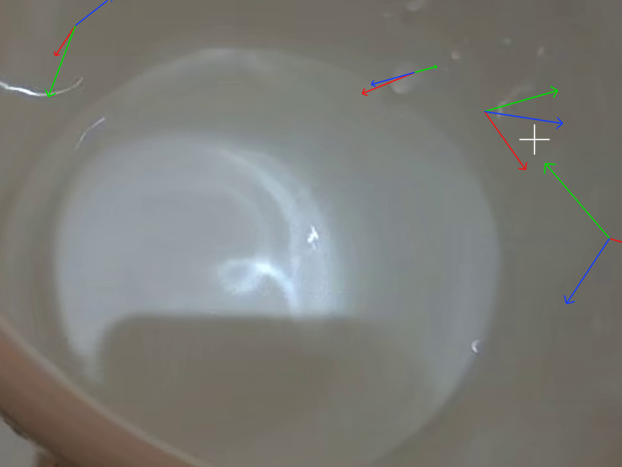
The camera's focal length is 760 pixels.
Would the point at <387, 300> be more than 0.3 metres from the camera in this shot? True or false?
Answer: False
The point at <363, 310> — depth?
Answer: The depth is 0.134 metres.
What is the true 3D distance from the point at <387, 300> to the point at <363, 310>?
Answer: Close to 0.005 metres.
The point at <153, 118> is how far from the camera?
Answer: It's roughly 0.133 metres from the lens.
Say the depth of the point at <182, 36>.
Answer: 0.127 metres or so.
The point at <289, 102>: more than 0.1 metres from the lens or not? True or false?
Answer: True
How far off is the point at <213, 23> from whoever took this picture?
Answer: I'd estimate 0.127 metres.
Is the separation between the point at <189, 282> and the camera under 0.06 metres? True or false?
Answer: False
